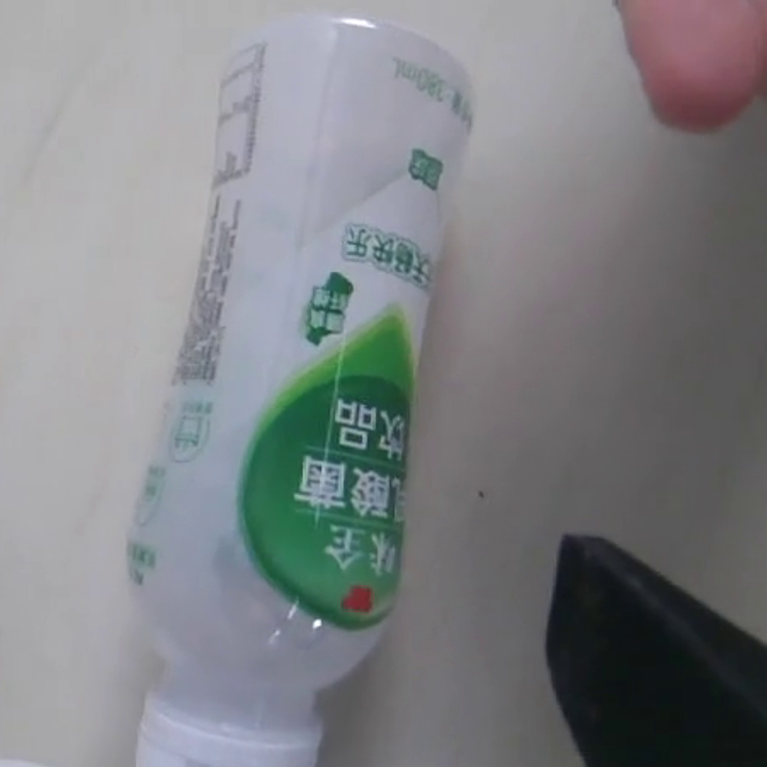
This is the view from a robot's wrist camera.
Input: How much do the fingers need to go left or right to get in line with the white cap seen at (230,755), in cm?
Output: Around 1.0 cm left.
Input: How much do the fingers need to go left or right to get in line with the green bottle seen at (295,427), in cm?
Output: Around 0.3 cm right.
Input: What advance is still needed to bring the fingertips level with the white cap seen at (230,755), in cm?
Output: Still 3.3 cm.
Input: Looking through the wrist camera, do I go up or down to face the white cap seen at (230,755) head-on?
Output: Needs to go down.
